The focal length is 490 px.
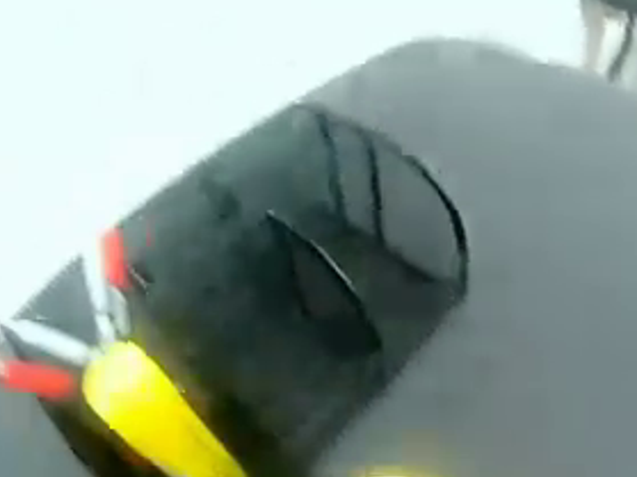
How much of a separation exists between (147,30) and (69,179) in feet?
0.46

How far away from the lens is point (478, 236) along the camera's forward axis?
0.33 meters

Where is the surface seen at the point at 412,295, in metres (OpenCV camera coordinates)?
(0.060, 0.036, 0.304)

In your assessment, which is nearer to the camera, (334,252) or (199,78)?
(334,252)

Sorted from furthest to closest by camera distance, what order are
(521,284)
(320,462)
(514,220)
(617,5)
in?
(617,5) → (514,220) → (521,284) → (320,462)

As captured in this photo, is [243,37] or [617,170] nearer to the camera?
[617,170]

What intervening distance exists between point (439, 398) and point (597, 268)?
0.15m

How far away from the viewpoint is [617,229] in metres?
0.32

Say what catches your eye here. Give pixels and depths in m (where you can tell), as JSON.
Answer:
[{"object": "holder", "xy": [320, 240]}, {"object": "round dark grey table", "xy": [594, 343], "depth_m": 0.256}]

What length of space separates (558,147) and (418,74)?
190mm

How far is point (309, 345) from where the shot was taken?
0.942 feet

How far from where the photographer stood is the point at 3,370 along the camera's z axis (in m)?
0.16

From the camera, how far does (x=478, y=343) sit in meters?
0.27

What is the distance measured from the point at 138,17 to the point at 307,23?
7.79 inches

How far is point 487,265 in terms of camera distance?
1.028 ft

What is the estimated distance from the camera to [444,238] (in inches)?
13.26

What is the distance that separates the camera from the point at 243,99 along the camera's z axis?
48.0 centimetres

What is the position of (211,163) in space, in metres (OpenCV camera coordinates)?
(-0.103, -0.074, 0.454)
